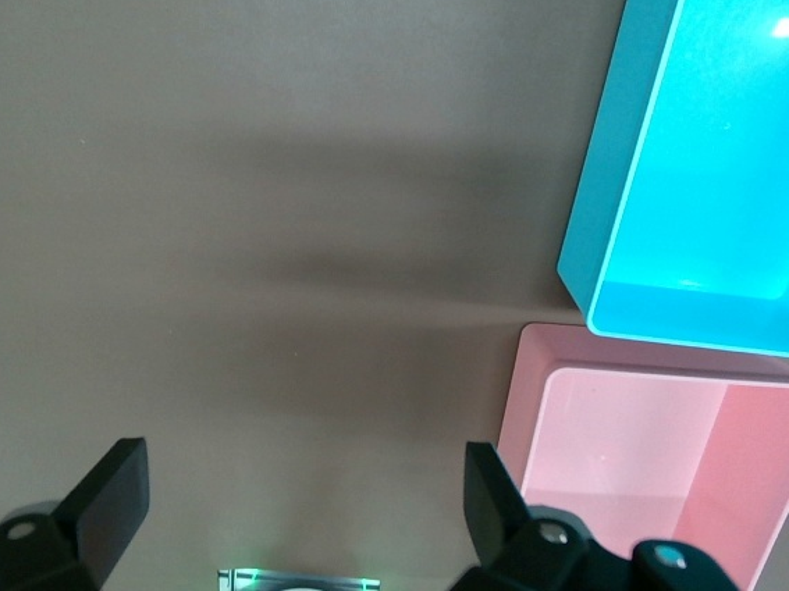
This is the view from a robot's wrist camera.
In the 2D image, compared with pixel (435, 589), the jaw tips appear higher.
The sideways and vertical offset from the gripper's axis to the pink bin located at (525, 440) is 17 cm right and 14 cm down.
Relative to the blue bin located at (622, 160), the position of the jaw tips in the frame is lower.
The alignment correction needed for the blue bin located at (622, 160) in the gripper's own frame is 21 cm right and 10 cm up.
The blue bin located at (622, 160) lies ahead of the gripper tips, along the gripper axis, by 24 cm.
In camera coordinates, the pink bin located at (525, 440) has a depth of 48 cm.
